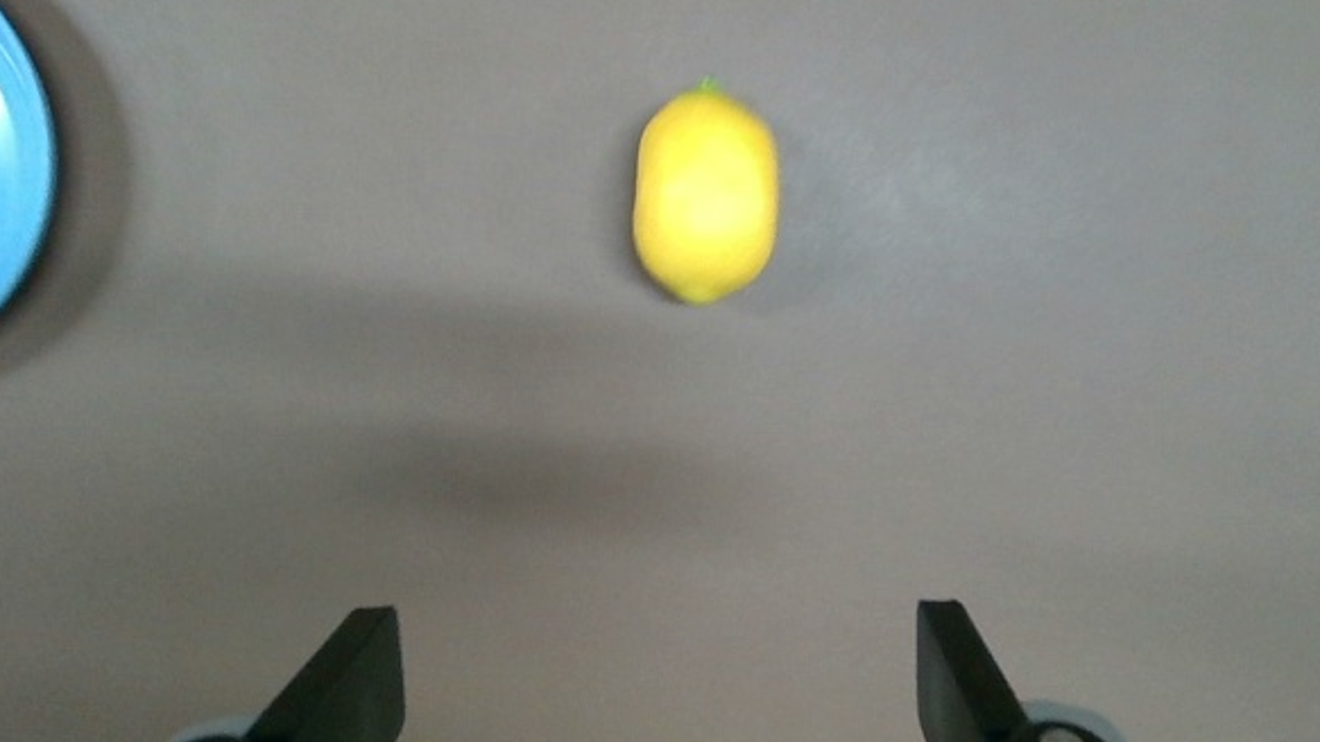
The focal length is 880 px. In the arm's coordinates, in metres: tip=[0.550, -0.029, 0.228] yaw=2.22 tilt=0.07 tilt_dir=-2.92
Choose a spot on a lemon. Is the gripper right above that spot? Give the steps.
Lemon: pixel (705, 206)
Spot straight below the gripper: (675, 399)
Offset right in the picture ≈ 0.013 m
Offset up in the picture ≈ 0.084 m
Picture right, in the arm's axes = (cos(yaw), sin(yaw)) = (cos(2.22), sin(2.22)) = (-0.605, 0.797)
Picture up, in the arm's axes = (-sin(yaw), cos(yaw)) = (-0.797, -0.605)
Move = offset right · picture right + offset up · picture up = 0.013 · (-0.605, 0.797) + 0.084 · (-0.797, -0.605) = (-0.075, -0.040) m
New position = tip + move = (0.550, -0.029) + (-0.075, -0.040) = (0.475, -0.069) m
Length of the move = √((-0.075)² + (-0.040)²) = 0.085 m
Lined up (within 0.02 m)? 0.085 ≥ 0.02, so no
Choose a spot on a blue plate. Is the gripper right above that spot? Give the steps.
Blue plate: pixel (21, 132)
Spot straight below the gripper: (675, 399)
Offset right in the picture ≈ -0.275 m
Offset up in the picture ≈ 0.122 m
Picture right, in the arm's axes = (cos(yaw), sin(yaw)) = (cos(2.22), sin(2.22)) = (-0.605, 0.797)
Picture up, in the arm's axes = (-sin(yaw), cos(yaw)) = (-0.797, -0.605)
Move = offset right · picture right + offset up · picture up = -0.275 · (-0.605, 0.797) + 0.122 · (-0.797, -0.605) = (0.069, -0.293) m
New position = tip + move = (0.550, -0.029) + (0.069, -0.293) = (0.619, -0.322) m
Length of the move = √(0.069² + (-0.293)²) = 0.301 m
Lined up (within 0.02 m)? 0.301 ≥ 0.02, so no
